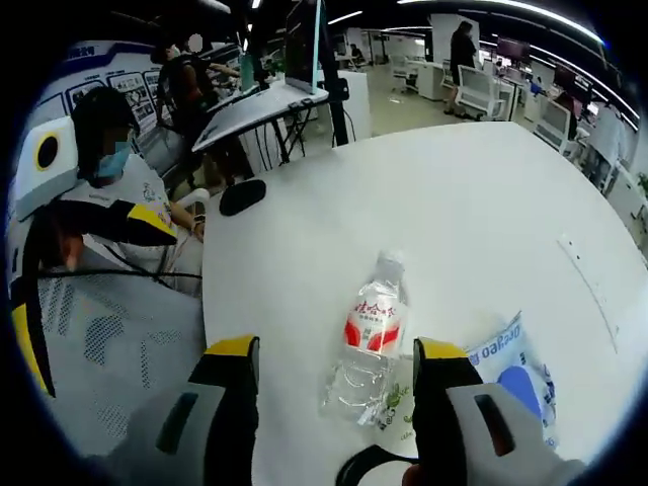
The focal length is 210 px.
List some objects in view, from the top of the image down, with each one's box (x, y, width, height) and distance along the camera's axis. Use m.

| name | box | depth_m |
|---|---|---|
| black round object | [220, 180, 46, 37] | 0.366 |
| clear plastic water bottle | [322, 252, 85, 173] | 0.160 |

